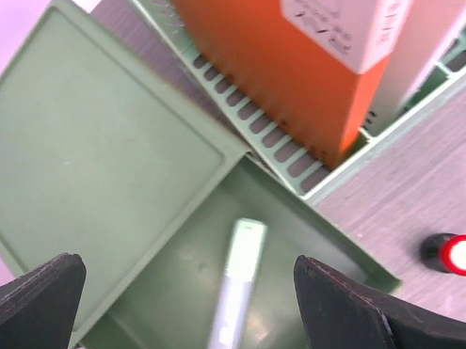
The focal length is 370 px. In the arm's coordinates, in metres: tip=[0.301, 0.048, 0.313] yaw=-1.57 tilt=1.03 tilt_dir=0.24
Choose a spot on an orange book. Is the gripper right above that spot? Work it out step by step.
Orange book: at (306, 54)
Where the gripper would land: (256, 262)
Offset right in the image ≈ 0.044 m
Offset up in the image ≈ 0.132 m
Image right, in the arm's axes = (cos(yaw), sin(yaw)) = (cos(-1.57), sin(-1.57)) = (0.001, -1.000)
Image up, in the arm's axes = (-sin(yaw), cos(yaw)) = (1.000, 0.001)
Move = offset right × image right + offset up × image up = 0.044 × (0.001, -1.000) + 0.132 × (1.000, 0.001) = (0.132, -0.044) m
Goal = tip + move = (0.301, 0.048) + (0.132, -0.044) = (0.433, 0.004) m
Distance to move = √(0.132² + (-0.044)²) = 0.139 m
Lined up (within 0.02 m)? 0.139 ≥ 0.02, so no
